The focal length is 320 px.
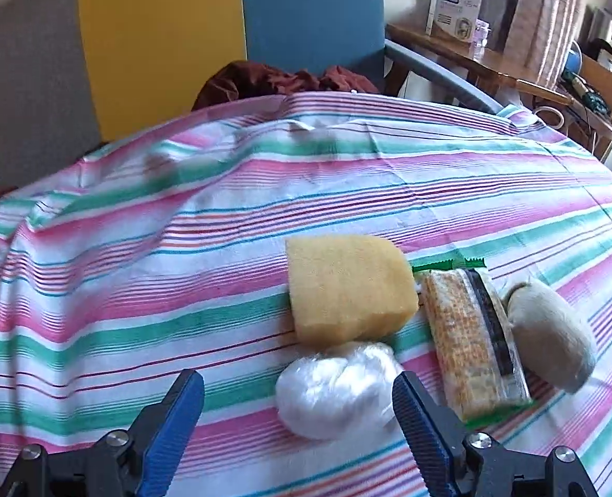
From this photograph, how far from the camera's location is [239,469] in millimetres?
119

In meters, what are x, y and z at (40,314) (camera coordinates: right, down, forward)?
(-0.181, 0.039, 0.159)

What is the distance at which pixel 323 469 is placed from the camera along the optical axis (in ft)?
0.40

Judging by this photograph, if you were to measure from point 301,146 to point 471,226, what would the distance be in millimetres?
160

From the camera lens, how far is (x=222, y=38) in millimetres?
611

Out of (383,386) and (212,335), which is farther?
(212,335)

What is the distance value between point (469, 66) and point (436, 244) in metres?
0.77

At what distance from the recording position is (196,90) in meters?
0.67

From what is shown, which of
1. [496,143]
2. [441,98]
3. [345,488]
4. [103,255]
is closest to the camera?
[345,488]

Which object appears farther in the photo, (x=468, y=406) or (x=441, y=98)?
(x=441, y=98)

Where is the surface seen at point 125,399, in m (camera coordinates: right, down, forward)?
(-0.095, 0.076, 0.133)

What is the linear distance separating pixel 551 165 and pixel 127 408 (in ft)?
1.80

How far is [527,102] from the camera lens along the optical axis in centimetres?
78.0

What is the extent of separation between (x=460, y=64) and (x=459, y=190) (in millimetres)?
697

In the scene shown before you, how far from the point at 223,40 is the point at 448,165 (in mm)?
608

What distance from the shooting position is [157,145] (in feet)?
0.85

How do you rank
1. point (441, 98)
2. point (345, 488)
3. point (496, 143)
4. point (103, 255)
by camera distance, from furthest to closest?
point (441, 98), point (496, 143), point (103, 255), point (345, 488)

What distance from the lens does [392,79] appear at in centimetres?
108.9

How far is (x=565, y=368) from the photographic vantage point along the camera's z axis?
12.9 cm

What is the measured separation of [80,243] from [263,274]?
153mm

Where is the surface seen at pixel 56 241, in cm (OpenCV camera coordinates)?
(-20.5, -1.2, 20.5)

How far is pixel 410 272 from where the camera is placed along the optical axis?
16.5 cm

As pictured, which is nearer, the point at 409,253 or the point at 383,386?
the point at 383,386
